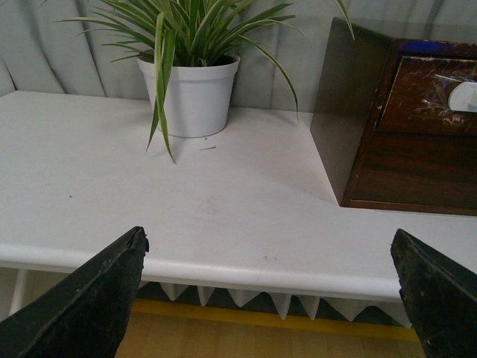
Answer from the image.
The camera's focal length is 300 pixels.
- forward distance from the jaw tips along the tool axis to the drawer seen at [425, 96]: 9.4 inches
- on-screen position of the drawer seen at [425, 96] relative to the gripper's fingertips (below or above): Above
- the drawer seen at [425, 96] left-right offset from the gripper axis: Right 7.5 inches
